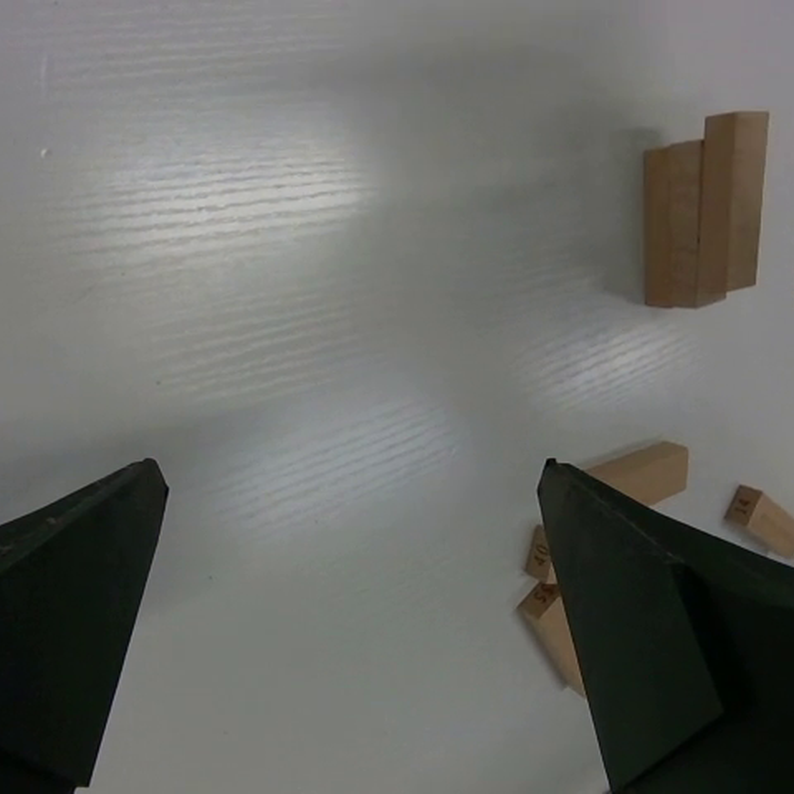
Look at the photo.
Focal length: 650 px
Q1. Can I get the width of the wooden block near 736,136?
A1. I'd estimate 27 millimetres.

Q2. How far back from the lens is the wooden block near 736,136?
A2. I'd estimate 268 millimetres.

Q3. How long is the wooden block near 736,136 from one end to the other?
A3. Somewhere around 72 millimetres.

